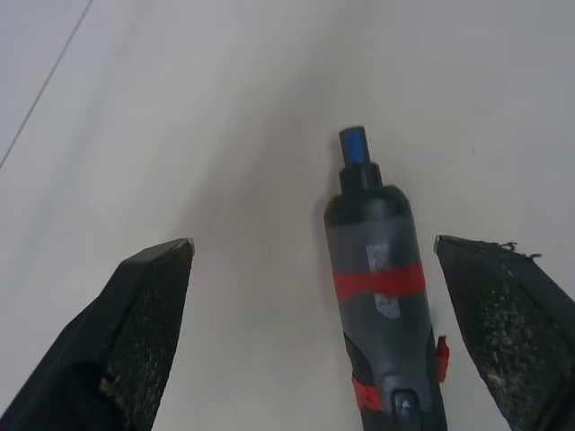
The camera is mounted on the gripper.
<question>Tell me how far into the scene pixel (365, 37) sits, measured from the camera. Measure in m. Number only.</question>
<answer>0.151</answer>
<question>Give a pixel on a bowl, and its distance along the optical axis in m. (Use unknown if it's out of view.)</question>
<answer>unknown</answer>
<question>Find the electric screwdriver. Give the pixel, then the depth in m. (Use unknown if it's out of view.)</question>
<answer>(382, 296), 0.125 m</answer>
